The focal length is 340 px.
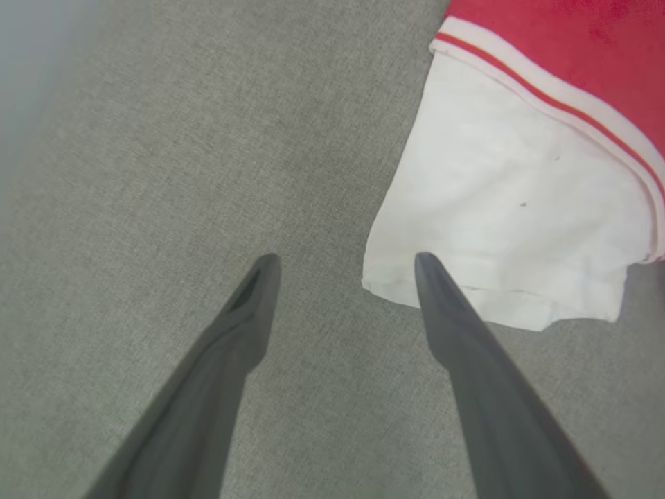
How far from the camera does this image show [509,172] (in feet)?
0.525

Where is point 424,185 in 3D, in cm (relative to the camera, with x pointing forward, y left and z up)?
(16.4, -4.6, 3.2)

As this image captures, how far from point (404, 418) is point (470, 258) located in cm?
8.6

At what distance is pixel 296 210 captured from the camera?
17.5 centimetres

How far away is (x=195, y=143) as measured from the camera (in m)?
0.186

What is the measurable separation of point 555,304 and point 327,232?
4.40 inches

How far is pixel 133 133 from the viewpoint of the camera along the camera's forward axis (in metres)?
0.195

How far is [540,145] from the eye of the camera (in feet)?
0.507

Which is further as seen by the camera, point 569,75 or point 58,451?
point 58,451

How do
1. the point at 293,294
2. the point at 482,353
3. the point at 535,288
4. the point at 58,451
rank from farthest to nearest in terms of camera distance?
1. the point at 58,451
2. the point at 293,294
3. the point at 535,288
4. the point at 482,353

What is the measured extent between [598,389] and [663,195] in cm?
10.0

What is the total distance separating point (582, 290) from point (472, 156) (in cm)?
8.0

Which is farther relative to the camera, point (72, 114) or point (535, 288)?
point (72, 114)

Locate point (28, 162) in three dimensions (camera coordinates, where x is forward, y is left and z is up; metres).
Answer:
(0.212, 0.186, 0.053)

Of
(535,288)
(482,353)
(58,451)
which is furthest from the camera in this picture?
(58,451)

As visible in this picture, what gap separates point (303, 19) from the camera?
179mm

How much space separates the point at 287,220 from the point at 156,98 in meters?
0.105

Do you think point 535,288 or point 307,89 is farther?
point 307,89

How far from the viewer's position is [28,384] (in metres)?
0.202

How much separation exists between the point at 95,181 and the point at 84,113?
44 millimetres

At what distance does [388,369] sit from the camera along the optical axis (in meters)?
0.167

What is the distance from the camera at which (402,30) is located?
0.169 meters

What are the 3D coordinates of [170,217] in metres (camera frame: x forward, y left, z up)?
(0.187, 0.086, 0.017)
